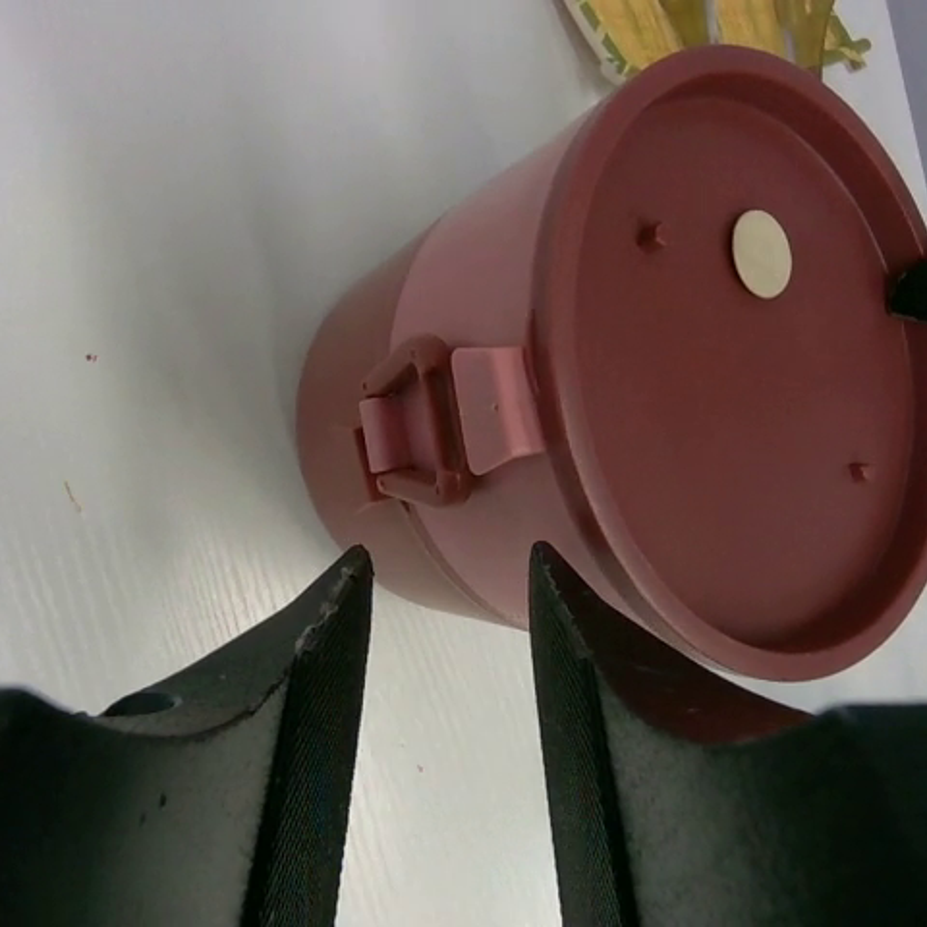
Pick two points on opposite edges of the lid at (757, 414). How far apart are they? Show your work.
Real size ≈ 13.9 cm
Opposite edges: (662, 64), (828, 673)
Size in the image = √((828 - 662)² + (673 - 64)²) = 631 px
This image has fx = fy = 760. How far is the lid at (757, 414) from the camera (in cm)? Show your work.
Distance from the camera = focal length · real size / size in the image = 760 · 13.9 / 631 = 16.7 cm
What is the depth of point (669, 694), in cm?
7.7
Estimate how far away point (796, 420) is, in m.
0.184
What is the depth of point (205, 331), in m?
0.268
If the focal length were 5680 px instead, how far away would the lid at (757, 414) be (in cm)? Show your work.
Distance from the camera = focal length · real size / size in the image = 5680 · 13.9 / 631 = 125.1 cm
